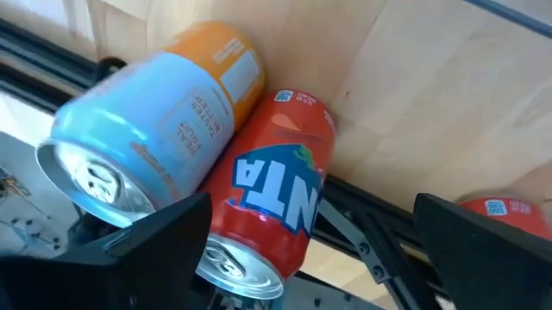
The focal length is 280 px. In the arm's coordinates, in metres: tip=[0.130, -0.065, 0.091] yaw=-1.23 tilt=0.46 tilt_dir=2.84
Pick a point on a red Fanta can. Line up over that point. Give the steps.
Red Fanta can: at (274, 194)
Spot straight below the gripper: (340, 85)
Gap right in the picture ≈ -0.017 m
Gap up in the picture ≈ -0.015 m
Picture right, in the arm's axes = (cos(yaw), sin(yaw)) = (cos(-1.23), sin(-1.23)) = (0.334, -0.942)
Picture up, in the arm's axes = (-sin(yaw), cos(yaw)) = (0.942, 0.334)
Move = gap right * picture right + gap up * picture up = -0.017 * (0.334, -0.942) + (-0.015) * (0.942, 0.334) = (-0.020, 0.011) m
Goal = tip + move = (0.130, -0.065) + (-0.020, 0.011) = (0.110, -0.054) m
Length of the move = sqrt((-0.020)^2 + 0.011^2) = 0.023 m
Lined up already (within 0.02 m)? 0.023 >= 0.02, so no
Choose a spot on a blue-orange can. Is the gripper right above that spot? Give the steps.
Blue-orange can: at (159, 116)
Spot straight below the gripper: (340, 85)
Gap right in the picture ≈ -0.066 m
Gap up in the picture ≈ 0.023 m, after correcting for the viewing angle (in raw pixels, the point is below the landing spot)
Picture right, in the arm's axes = (cos(yaw), sin(yaw)) = (cos(-1.23), sin(-1.23)) = (0.334, -0.942)
Picture up, in the arm's axes = (-sin(yaw), cos(yaw)) = (0.942, 0.334)
Move = gap right * picture right + gap up * picture up = -0.066 * (0.334, -0.942) + 0.023 * (0.942, 0.334) = (0.000, 0.070) m
Goal = tip + move = (0.130, -0.065) + (0.000, 0.070) = (0.130, 0.005) m
Length of the move = sqrt(0.000^2 + 0.070^2) = 0.070 m
Lined up (within 0.02 m)? 0.070 >= 0.02, so no
